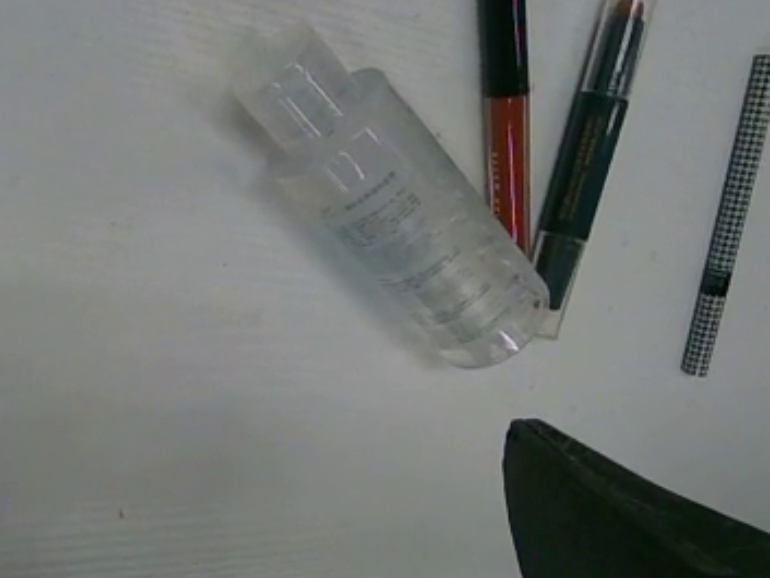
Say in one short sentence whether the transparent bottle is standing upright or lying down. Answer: The transparent bottle is lying on its side.
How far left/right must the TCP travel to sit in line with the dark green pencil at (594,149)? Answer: 11.2 centimeters to the right, more or less.
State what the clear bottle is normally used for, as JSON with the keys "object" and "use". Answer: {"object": "clear bottle", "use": "holding liquid"}
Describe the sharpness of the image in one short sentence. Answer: The image is somewhat soft and grainy, so the small printed text is hard to read.
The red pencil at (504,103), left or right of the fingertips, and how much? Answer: Roughly 7.8 centimeters to the right.
